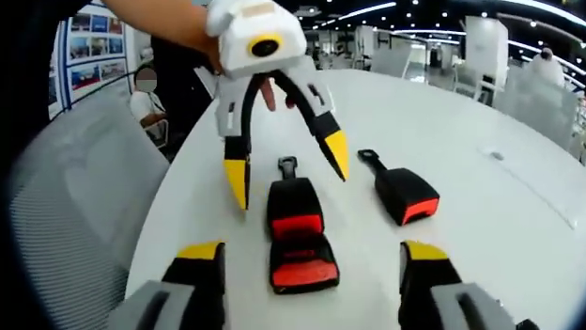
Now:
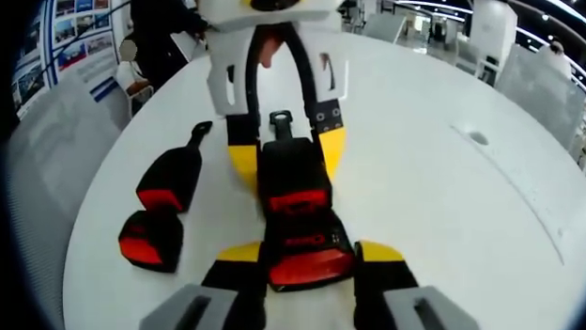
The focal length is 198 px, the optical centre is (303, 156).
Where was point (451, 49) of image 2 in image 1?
[447, 74]
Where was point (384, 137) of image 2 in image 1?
[437, 163]
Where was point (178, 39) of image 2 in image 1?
[201, 73]
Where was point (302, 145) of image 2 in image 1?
moved
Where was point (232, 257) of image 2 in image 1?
on the gripper
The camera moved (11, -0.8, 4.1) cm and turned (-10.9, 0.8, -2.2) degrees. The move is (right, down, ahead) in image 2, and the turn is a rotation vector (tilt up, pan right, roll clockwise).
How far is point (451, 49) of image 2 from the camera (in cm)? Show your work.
Match in image 1: (447, 74)
Lens distortion: too large to triangulate
Depth ≈ 353.5 cm
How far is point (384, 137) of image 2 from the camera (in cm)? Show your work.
Match in image 1: (437, 163)
Lens distortion: too large to triangulate
Depth ≈ 22.0 cm
